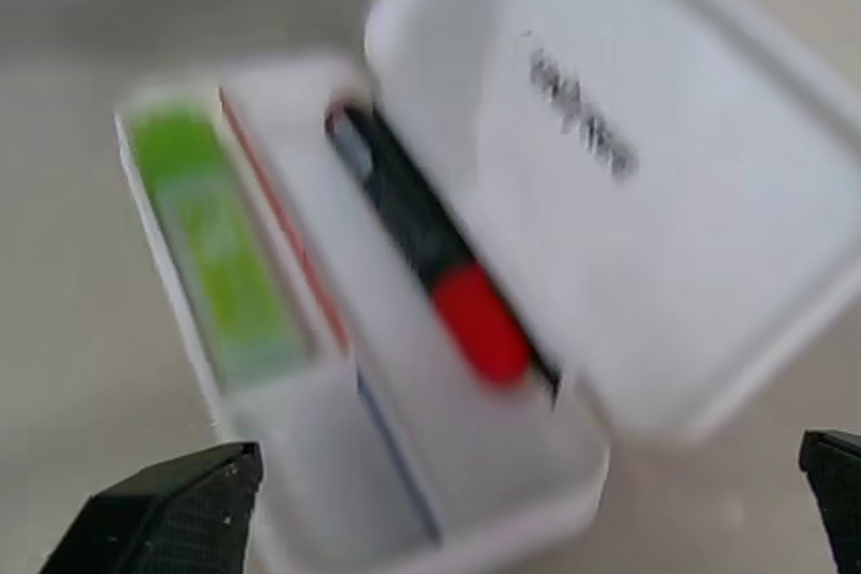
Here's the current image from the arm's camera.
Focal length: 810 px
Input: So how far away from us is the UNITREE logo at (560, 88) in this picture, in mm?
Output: 222 mm
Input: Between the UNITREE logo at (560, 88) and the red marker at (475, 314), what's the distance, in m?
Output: 0.067 m
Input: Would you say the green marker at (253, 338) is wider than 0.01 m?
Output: yes
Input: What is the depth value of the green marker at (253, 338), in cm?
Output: 22.9 cm
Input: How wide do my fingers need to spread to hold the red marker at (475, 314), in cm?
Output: 1.8 cm
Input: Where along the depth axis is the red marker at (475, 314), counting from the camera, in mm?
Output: 223 mm
